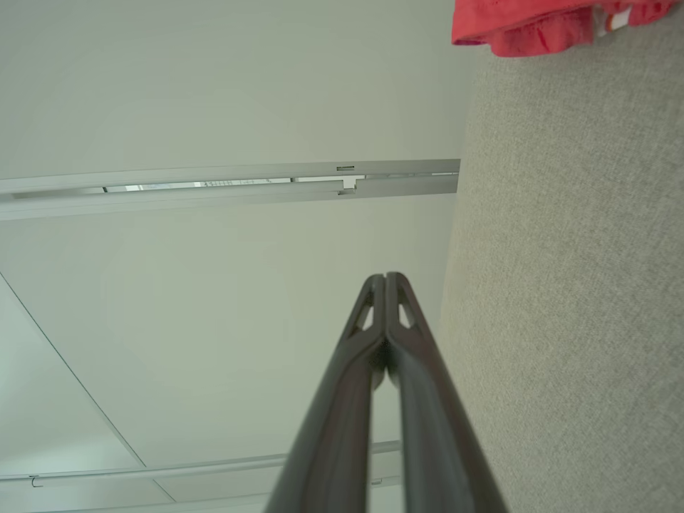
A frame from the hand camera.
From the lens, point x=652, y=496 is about 13.7 cm away.
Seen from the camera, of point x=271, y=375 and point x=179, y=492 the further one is point x=179, y=492.
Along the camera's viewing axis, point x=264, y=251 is 72.8 cm out.
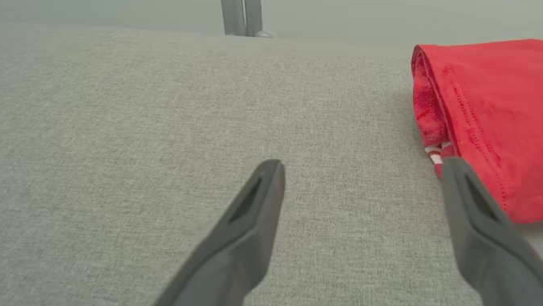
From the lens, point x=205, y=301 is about 7.4 cm away.
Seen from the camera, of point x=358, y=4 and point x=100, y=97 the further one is point x=358, y=4.
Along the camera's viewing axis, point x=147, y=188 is 25.8 cm out.
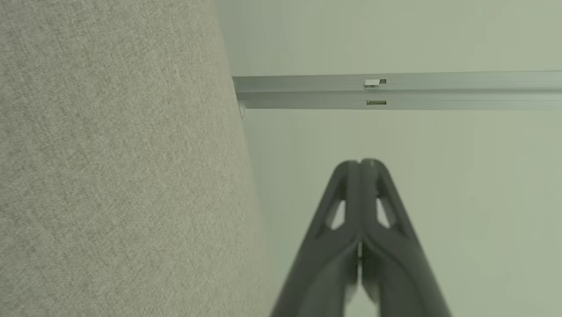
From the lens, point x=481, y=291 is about 82.1 cm away.
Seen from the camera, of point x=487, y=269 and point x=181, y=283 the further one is point x=487, y=269.
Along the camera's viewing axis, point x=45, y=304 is 19.3 cm out.
